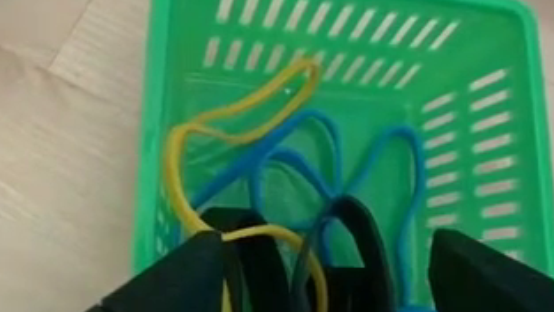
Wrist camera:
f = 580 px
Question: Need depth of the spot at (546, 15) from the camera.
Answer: approx. 25.0 centimetres

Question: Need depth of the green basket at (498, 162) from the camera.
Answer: approx. 17.7 centimetres

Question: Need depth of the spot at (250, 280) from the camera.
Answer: approx. 16.5 centimetres

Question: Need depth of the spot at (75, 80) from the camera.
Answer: approx. 19.0 centimetres

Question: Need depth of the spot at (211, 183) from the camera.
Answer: approx. 19.0 centimetres

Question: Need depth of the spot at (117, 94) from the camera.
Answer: approx. 19.3 centimetres

